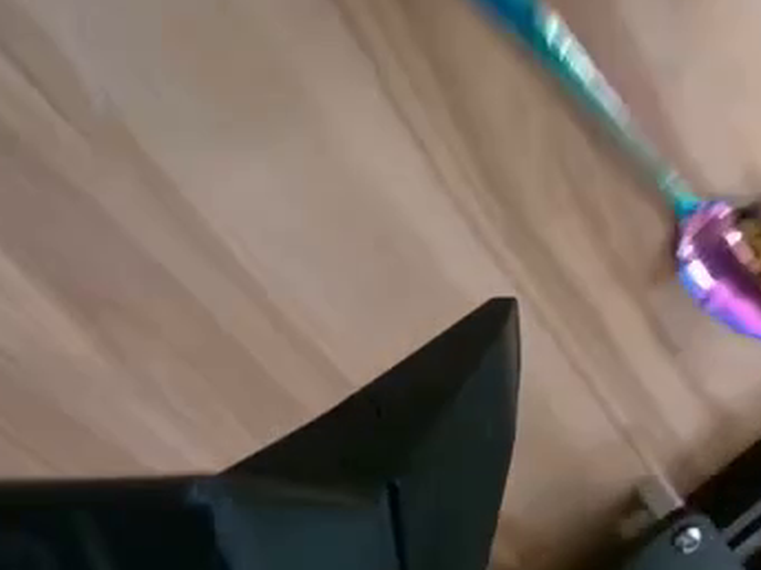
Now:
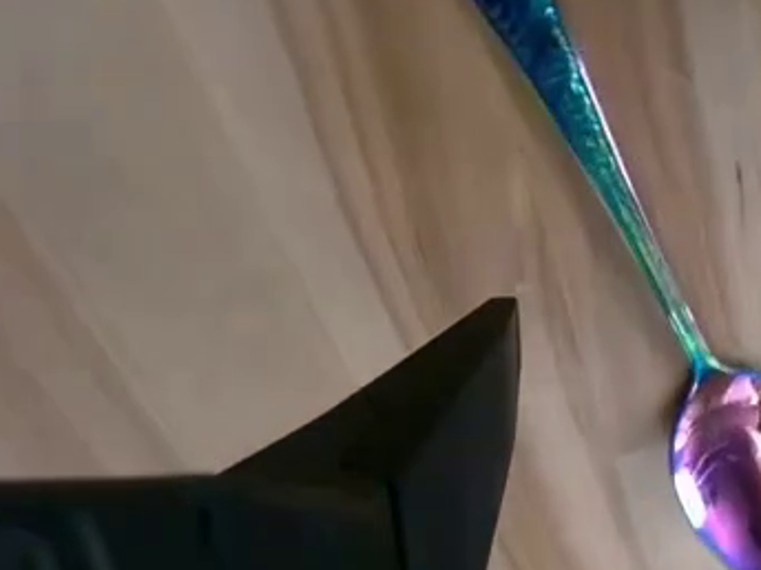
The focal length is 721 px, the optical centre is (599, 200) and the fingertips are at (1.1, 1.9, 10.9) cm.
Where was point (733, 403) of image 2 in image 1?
[713, 217]
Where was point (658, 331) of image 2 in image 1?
[651, 194]
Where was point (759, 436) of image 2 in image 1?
[736, 233]
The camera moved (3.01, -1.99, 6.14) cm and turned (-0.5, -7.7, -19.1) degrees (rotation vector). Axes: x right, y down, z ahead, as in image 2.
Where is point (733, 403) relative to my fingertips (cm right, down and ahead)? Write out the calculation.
Match in image 1: (713, 217)
Lens distortion: small
Without the rotation = (713, 217) rotated by (0.5, 7.7, 19.1) degrees = (802, 265)
Shift in y = 265 - 403 = -138 px
Pixels from centre = 265 - 200 = 65 px
Depth = (focal length × move down - pixels from centre × move ahead) / shift = (721 × (-1.99) - 65 × 6.14) / (-138) = (-1434.79 - 399.1) / (-138) = -1833.89 / (-138) = 13.3 cm
Right of the camera = (x - centre x) × depth / focal length = (733 - 599) × 13.3 / 721 = 2.5 cm
Down from the camera = (y - centre y) × depth / focal length = (403 - 200) × 13.3 / 721 = 3.7 cm
Offset = (right, down, depth) - fingertips = (2.5, 3.7, 13.3) - (1.1, 1.9, 10.9) = (1.4, 1.8, 2.4) cm
Between the fingers? no
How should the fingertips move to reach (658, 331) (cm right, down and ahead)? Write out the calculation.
Match in image 1: (651, 194)
Lens distortion: small
Without the rotation = (651, 194) rotated by (0.5, 7.7, 19.1) degrees = (748, 222)
Shift in y = 222 - 331 = -109 px
Pixels from centre = 222 - 200 = 22 px
Depth = (focal length × move down - pixels from centre × move ahead) / shift = (721 × (-1.99) - 22 × 6.14) / (-109) = (-1434.79 - 135.08) / (-109) = -1569.87 / (-109) = 14.4 cm
Right of the camera = (x - centre x) × depth / focal length = (658 - 599) × 14.4 / 721 = 1.2 cm
Down from the camera = (y - centre y) × depth / focal length = (331 - 200) × 14.4 / 721 = 2.6 cm
Offset = (right, down, depth) - fingertips = (1.2, 2.6, 14.4) - (1.1, 1.9, 10.9) = (0.1, 0.7, 3.5) cm
Between the fingers? no
